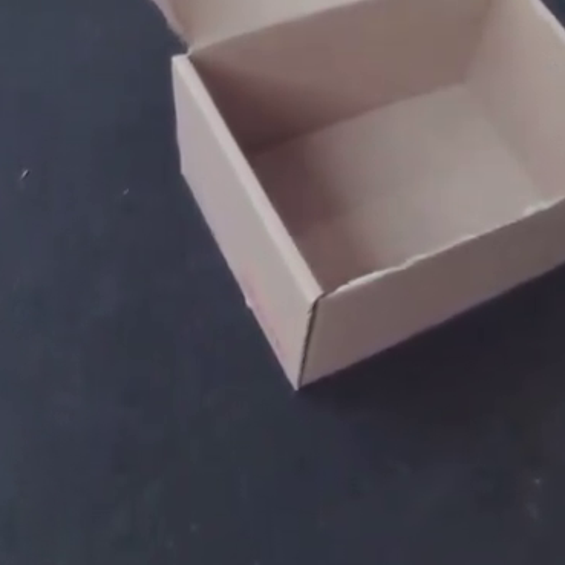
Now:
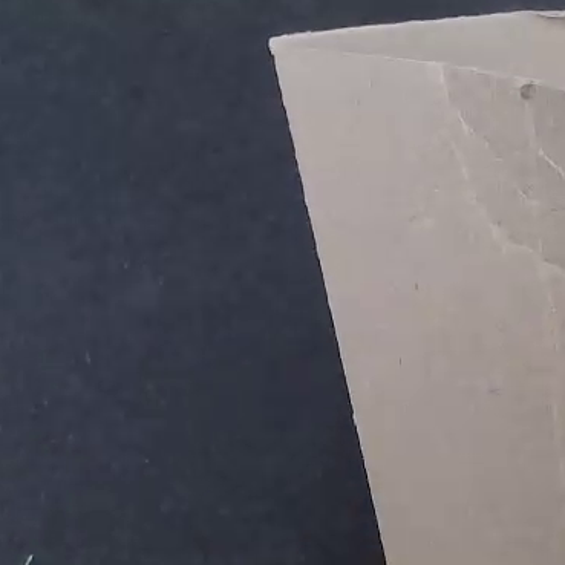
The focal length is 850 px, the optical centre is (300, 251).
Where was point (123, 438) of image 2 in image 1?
[81, 105]
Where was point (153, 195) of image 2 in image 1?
out of view
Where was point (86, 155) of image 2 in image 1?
out of view
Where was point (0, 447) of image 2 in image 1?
[9, 122]
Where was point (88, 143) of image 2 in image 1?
out of view
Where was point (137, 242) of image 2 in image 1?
[87, 18]
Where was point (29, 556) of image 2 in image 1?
[25, 173]
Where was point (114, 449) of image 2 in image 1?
[76, 111]
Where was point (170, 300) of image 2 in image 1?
[107, 39]
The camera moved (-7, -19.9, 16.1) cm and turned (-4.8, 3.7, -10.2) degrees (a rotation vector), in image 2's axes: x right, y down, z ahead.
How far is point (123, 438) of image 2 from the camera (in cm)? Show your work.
Same point in image 1: (81, 105)
Lens distortion: too large to triangulate
Estimated depth: about 26.4 cm
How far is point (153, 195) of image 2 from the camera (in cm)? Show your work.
Same point in image 1: out of view, so can't triangulate
Estimated depth: about 30.2 cm
